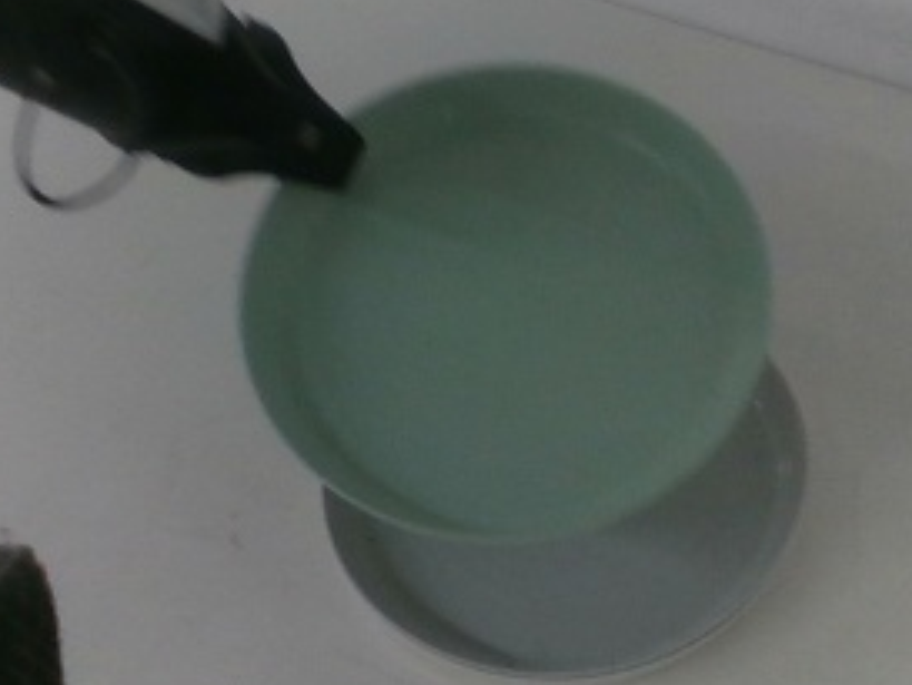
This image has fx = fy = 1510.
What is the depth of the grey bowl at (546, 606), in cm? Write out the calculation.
Actual size ≈ 16.2 cm
Edges: (376, 610), (802, 496)
Apparent size = √((802 - 376)² + (610 - 496)²) = 441 px
Distance from the camera = focal length · actual size / apparent size = 1510 · 16.2 / 441 = 55.5 cm
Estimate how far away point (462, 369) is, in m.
0.505
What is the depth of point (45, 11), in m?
0.421
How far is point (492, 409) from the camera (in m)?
0.498
